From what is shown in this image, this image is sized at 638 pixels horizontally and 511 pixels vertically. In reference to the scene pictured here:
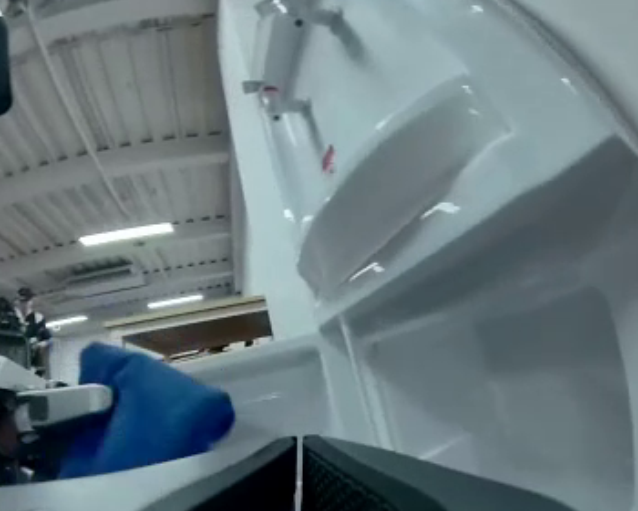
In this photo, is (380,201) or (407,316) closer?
(380,201)

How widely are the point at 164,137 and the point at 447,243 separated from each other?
3.08 metres

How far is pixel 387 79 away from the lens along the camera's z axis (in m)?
0.19

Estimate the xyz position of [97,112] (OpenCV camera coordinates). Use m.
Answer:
(-1.874, -1.315, 1.932)

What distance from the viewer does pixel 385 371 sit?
0.917ft

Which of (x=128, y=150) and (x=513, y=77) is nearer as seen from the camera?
(x=513, y=77)

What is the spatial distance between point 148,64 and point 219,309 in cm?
207.8

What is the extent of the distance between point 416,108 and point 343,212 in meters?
0.07

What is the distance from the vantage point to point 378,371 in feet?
0.92

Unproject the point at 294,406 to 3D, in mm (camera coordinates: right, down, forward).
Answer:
(-29, 175, 292)

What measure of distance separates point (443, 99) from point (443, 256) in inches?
2.73

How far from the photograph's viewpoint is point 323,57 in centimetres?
26.9

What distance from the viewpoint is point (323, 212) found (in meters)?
0.17

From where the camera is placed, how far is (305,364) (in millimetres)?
301

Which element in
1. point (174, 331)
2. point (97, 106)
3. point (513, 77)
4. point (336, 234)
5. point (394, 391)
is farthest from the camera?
point (97, 106)

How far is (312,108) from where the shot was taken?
1.024ft

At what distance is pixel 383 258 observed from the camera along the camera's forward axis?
0.16 metres

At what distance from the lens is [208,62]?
6.673 feet

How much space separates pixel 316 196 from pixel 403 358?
0.21 meters

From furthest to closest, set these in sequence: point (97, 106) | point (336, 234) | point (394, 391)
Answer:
point (97, 106) > point (394, 391) > point (336, 234)

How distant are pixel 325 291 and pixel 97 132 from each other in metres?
2.98

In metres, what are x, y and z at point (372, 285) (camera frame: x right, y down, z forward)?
(0.035, 0.019, 0.179)

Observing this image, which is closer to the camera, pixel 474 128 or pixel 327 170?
pixel 474 128
